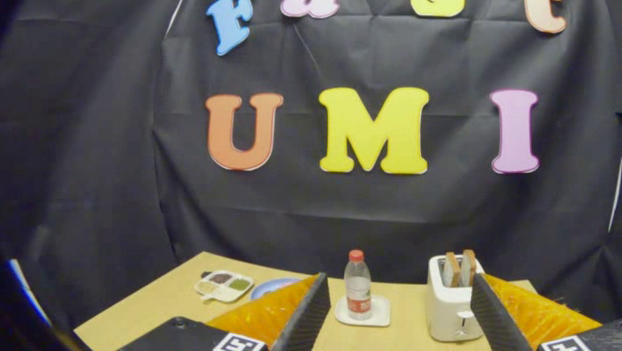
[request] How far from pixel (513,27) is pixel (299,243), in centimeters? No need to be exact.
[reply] Estimated: 111 centimeters.
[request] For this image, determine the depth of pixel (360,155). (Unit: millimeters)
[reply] Close to 874 millimeters.
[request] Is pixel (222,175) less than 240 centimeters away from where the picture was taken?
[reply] Yes
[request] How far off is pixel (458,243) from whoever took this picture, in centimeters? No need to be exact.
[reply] Somewhere near 79 centimeters.
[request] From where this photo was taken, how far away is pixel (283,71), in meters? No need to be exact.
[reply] Depth: 0.93 meters.
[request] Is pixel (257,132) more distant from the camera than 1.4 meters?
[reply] No
